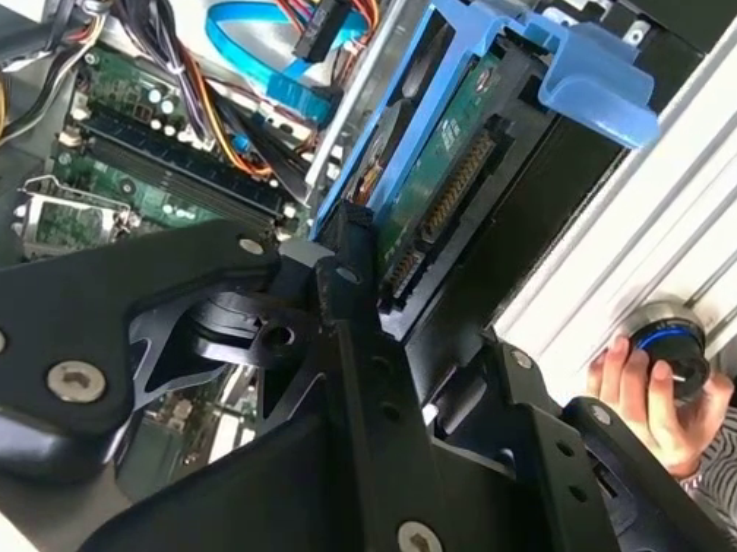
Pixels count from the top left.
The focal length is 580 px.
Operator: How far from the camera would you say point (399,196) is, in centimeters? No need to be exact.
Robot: Point (399,196) sits about 14 centimeters away.
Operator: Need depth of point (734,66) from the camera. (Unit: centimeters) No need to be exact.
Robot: Close to 38 centimeters.
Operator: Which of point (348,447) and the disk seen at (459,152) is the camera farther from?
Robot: The disk seen at (459,152) is the farther one.
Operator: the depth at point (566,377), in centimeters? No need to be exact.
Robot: It's 51 centimeters away.
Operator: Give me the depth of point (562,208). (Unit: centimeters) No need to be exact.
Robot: Depth: 11 centimeters.
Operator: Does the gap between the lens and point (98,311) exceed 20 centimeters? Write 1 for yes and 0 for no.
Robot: 0
